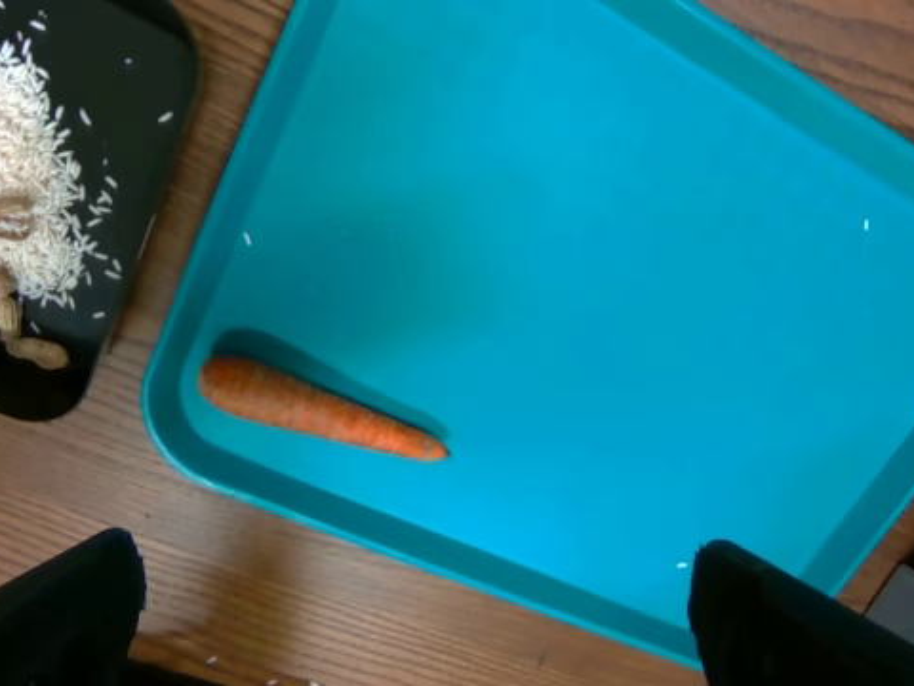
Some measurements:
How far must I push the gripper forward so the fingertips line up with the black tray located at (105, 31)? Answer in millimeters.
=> approx. 219 millimeters
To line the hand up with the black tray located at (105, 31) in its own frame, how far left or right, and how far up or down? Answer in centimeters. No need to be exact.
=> 13 centimeters left and 8 centimeters up
